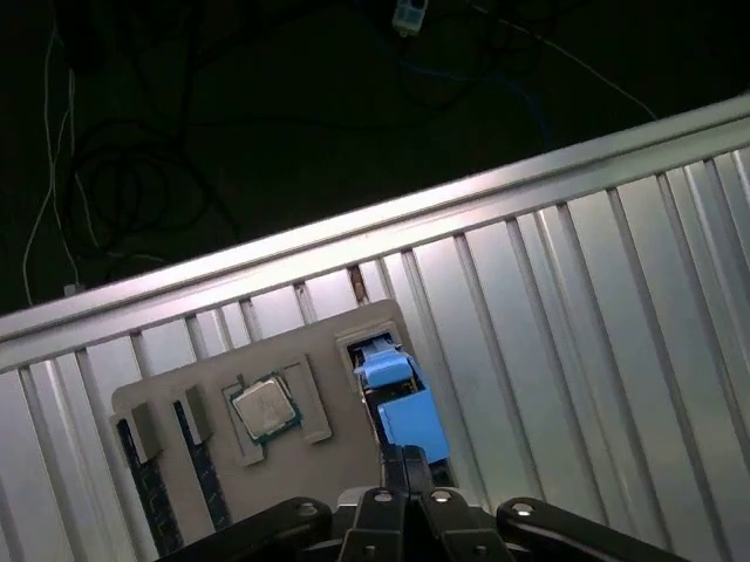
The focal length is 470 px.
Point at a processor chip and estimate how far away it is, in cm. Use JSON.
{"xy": [266, 410], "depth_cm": 30.3}
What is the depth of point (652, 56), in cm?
118.0
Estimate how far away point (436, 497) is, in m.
0.112
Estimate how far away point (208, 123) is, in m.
1.135
